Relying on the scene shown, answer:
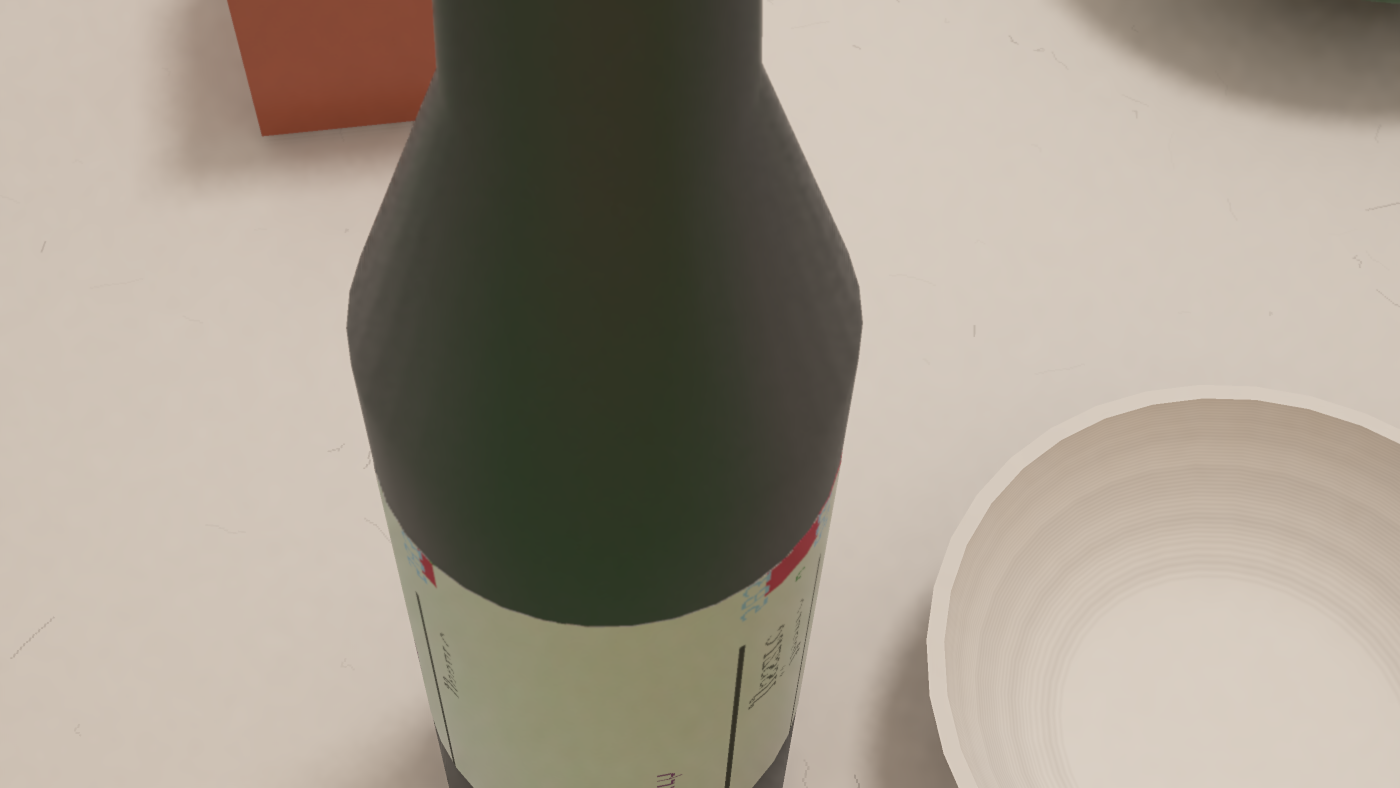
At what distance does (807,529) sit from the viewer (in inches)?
8.93

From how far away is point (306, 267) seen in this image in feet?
1.279

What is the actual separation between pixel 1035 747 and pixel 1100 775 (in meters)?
0.013

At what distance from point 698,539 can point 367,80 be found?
220mm

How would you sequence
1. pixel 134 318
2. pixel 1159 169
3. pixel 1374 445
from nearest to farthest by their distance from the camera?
pixel 1374 445
pixel 134 318
pixel 1159 169

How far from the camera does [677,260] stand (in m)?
0.181

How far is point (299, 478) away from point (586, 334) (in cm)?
19.1

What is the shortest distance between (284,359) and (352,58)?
6.6 cm

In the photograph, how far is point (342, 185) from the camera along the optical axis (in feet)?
1.319

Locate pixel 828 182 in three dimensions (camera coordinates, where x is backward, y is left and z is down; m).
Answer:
(-0.406, -0.028, -0.046)

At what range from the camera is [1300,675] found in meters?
0.341

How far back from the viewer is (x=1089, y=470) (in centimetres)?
34.4

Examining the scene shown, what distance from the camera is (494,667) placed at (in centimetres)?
23.8

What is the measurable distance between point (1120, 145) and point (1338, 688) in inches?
5.28

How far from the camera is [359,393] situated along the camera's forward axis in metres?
0.213

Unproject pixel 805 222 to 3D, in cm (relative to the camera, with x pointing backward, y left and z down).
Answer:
(-19.6, -1.1, -1.8)

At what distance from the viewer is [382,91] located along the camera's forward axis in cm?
40.1

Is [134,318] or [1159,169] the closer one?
[134,318]

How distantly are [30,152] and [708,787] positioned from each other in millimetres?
226

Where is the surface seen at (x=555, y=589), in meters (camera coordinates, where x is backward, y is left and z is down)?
(-0.213, 0.017, 0.022)

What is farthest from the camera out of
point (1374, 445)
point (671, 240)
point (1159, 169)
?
point (1159, 169)

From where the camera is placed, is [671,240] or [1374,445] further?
[1374,445]

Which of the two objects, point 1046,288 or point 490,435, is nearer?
point 490,435
